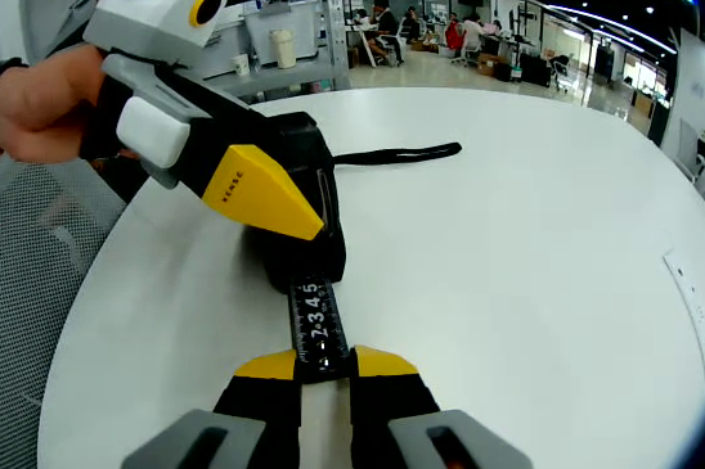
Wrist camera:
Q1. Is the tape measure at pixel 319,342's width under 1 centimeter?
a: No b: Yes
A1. a: No

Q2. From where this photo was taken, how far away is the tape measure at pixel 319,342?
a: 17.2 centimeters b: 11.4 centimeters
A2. b: 11.4 centimeters

